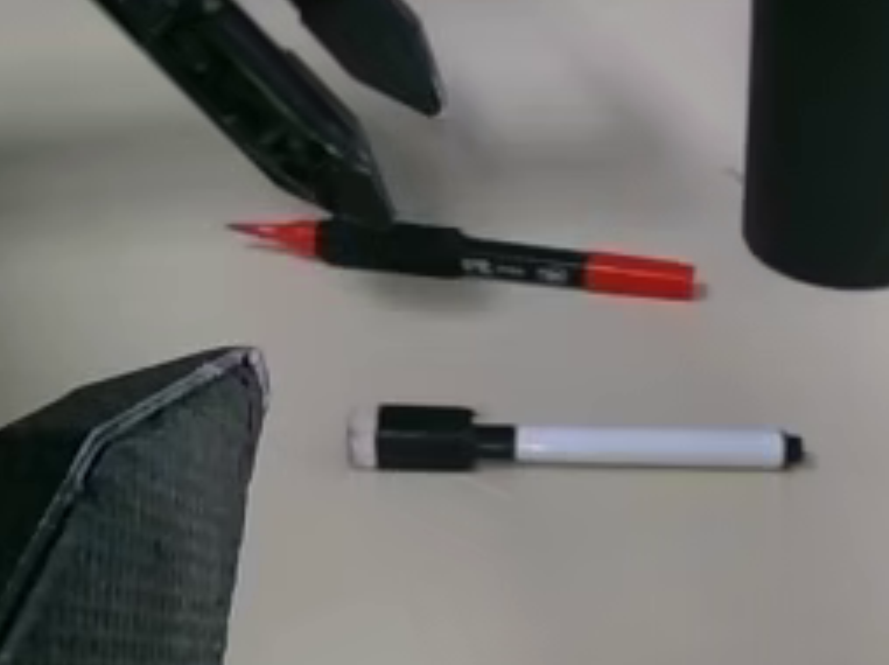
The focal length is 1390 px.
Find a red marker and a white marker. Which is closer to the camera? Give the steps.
Red marker: pixel (407, 250), depth ≈ 40.1 cm
White marker: pixel (400, 435), depth ≈ 32.6 cm
Compare the depths: 32.6 < 40.1
Answer: white marker
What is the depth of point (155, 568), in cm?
8.0
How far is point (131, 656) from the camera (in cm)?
7.5
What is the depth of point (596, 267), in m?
0.405
